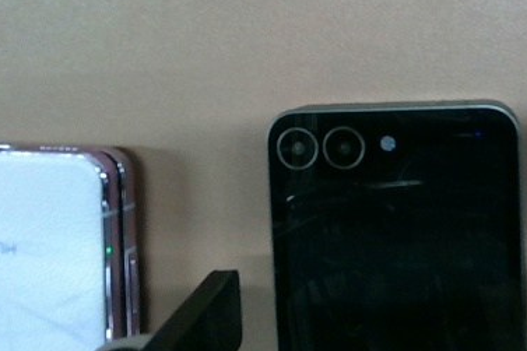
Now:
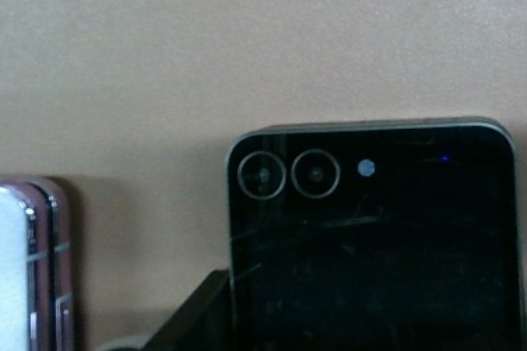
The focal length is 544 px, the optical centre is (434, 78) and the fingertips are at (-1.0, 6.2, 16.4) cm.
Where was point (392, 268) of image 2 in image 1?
[409, 231]
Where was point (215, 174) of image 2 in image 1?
[257, 147]
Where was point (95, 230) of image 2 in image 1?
[155, 193]
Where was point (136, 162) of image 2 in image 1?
[189, 136]
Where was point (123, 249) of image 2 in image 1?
[179, 211]
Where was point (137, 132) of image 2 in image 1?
[190, 109]
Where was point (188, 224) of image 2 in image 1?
[233, 190]
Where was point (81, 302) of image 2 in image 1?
[144, 254]
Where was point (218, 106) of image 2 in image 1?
[259, 88]
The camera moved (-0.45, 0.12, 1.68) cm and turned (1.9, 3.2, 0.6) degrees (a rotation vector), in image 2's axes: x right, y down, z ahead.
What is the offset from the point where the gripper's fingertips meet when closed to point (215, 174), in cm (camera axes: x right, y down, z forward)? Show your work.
Same point in image 1: (257, 147)
Lens distortion: small
Corrected for the turn = (257, 147) rotated by (-1.9, -3.2, -0.6) degrees = (223, 169)
Shift in x = 223 - 215 = 8 px, too small to triangulate
Depth by eye ≈ 14.6 cm
Right of the camera = (x - centre x) · depth / focal length = (215 - 434) · 14.6 / 544 = -5.9 cm
Down from the camera = (y - centre y) · depth / focal length = (174 - 78) · 14.6 / 544 = 2.6 cm
Offset = (right, down, depth) - fingertips = (-5.9, 2.6, 14.6) - (-1.0, 6.2, 16.4) = (-4.9, -3.6, -1.8) cm
Between the fingers? no
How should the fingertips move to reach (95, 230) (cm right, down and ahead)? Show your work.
Same point in image 1: (155, 193)
Lens distortion: small
Corrected for the turn = (155, 193) rotated by (-1.9, -3.2, -0.6) degrees = (114, 219)
Shift in x = 114 - 95 = 19 px
Pixels from centre = 114 - 434 = -320 px
Depth = (focal length · move right - pixels from centre · move ahead) / shift = (544 · (-0.45) - (-320) · 1.68) / 19 = (-244.8 - (-537.6)) / 19 = 292.8 / 19 = 15.4 cm
Right of the camera = (x - centre x) · depth / focal length = (95 - 434) · 15.4 / 544 = -9.6 cm
Down from the camera = (y - centre y) · depth / focal length = (230 - 78) · 15.4 / 544 = 4.3 cm
Offset = (right, down, depth) - fingertips = (-9.6, 4.3, 15.4) - (-1.0, 6.2, 16.4) = (-8.6, -1.9, -1.0) cm
Between the fingers? no
